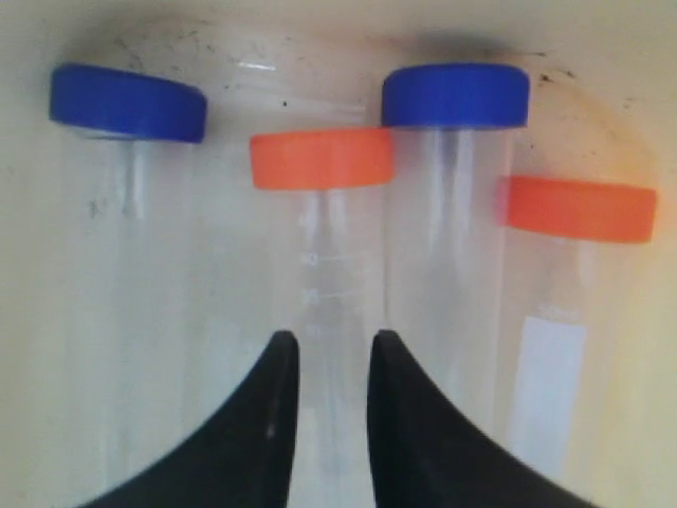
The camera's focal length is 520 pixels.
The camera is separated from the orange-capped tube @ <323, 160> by 116 mm.
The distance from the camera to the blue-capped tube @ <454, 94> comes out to 111 mm.
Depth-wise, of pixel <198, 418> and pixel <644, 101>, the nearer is pixel <644, 101>.
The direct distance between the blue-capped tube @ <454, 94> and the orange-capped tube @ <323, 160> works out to 31 mm.
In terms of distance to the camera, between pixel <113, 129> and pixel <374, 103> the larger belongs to pixel <374, 103>.
